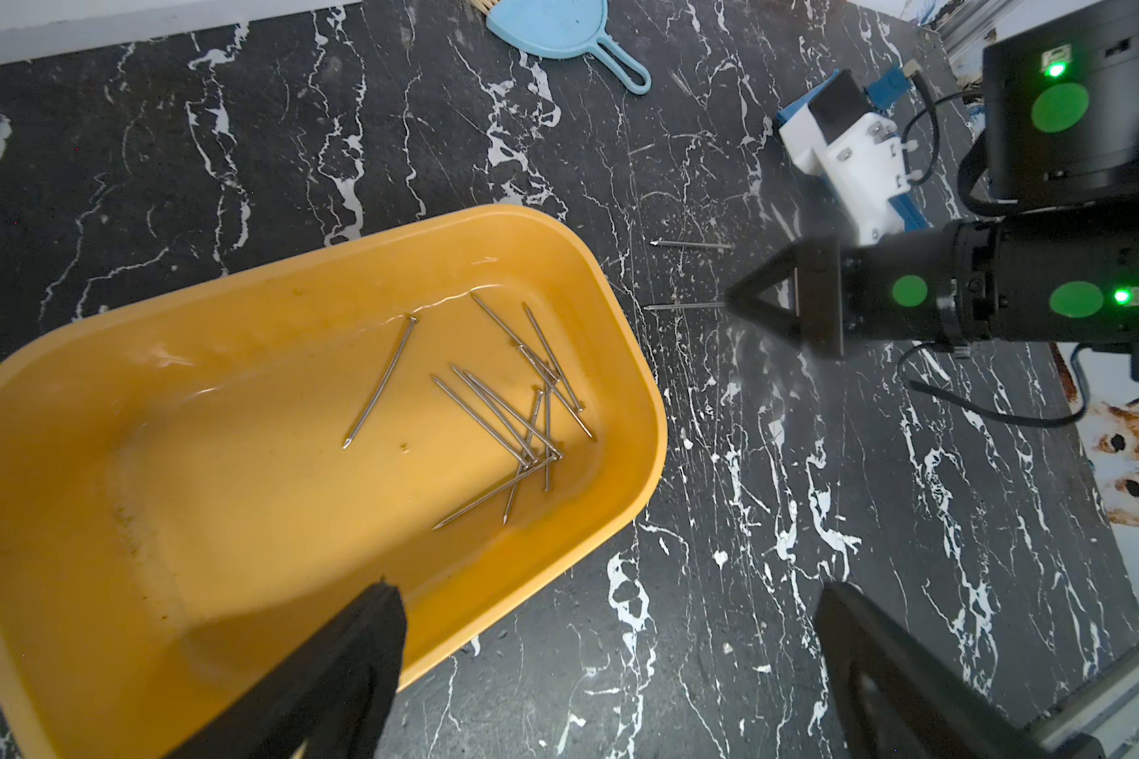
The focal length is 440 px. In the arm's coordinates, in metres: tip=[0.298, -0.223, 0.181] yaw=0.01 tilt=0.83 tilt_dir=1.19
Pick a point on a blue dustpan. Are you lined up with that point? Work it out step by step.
Blue dustpan: pixel (550, 15)
Spot straight below the gripper: (498, 537)
Gap right in the image: about 0.014 m
Gap up in the image: about 0.354 m
Image right, in the arm's axes = (cos(yaw), sin(yaw)) = (cos(0.01), sin(0.01)) = (1.000, 0.010)
Image up, in the arm's axes = (-sin(yaw), cos(yaw)) = (-0.010, 1.000)
Move = gap right * image right + gap up * image up = 0.014 * (1.000, 0.010) + 0.354 * (-0.010, 1.000) = (0.010, 0.354) m
Goal = tip + move = (0.298, -0.223) + (0.010, 0.354) = (0.308, 0.131) m
Distance to move = sqrt(0.010^2 + 0.354^2) = 0.354 m
Lined up (within 0.02 m)? 0.354 >= 0.02, so no
